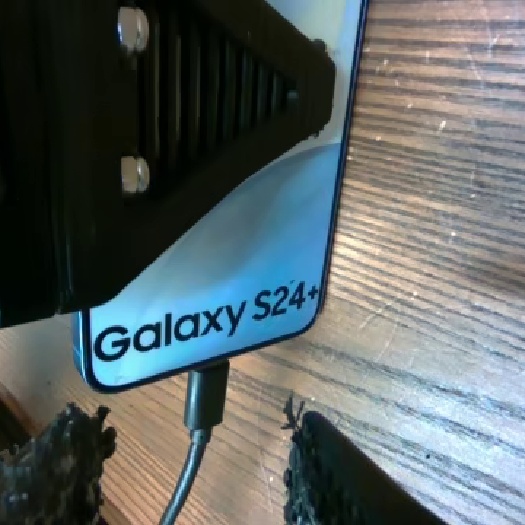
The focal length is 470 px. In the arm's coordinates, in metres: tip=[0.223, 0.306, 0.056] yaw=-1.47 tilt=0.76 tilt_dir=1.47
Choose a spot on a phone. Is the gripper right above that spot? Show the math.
Phone: pixel (226, 296)
Where the gripper would land: (354, 332)
Gap right in the picture ≈ -0.020 m
Gap up in the picture ≈ 0.016 m
Picture right, in the arm's axes = (cos(yaw), sin(yaw)) = (cos(-1.47), sin(-1.47)) = (0.101, -0.995)
Picture up, in the arm's axes = (-sin(yaw), cos(yaw)) = (0.995, 0.101)
Move = gap right × picture right + gap up × picture up = -0.020 × (0.101, -0.995) + 0.016 × (0.995, 0.101) = (0.014, 0.022) m
Target = tip + move = (0.223, 0.306) + (0.014, 0.022) = (0.237, 0.328) m
Distance to move = √(0.014² + 0.022²) = 0.026 m
Lined up (within 0.02 m)? 0.026 ≥ 0.02, so no
